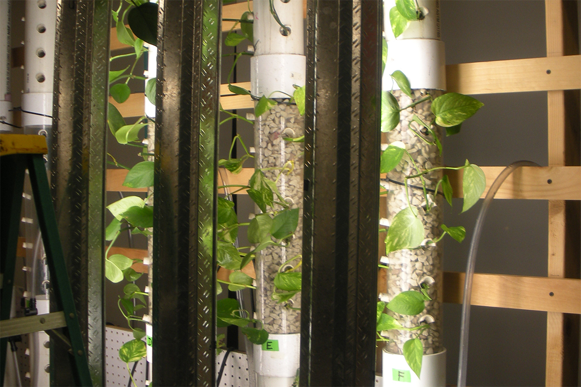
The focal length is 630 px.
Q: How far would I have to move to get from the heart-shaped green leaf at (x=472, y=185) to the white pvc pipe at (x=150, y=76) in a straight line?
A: 27.3 in
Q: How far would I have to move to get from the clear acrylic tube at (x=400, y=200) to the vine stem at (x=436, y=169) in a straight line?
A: 3.4 in
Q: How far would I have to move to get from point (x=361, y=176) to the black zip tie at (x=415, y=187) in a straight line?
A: 10.2 in
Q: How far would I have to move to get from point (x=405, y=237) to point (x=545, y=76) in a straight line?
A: 15.6 in
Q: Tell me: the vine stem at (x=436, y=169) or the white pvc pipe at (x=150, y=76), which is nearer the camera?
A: the vine stem
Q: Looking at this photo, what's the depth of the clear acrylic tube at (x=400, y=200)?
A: 46.2 in
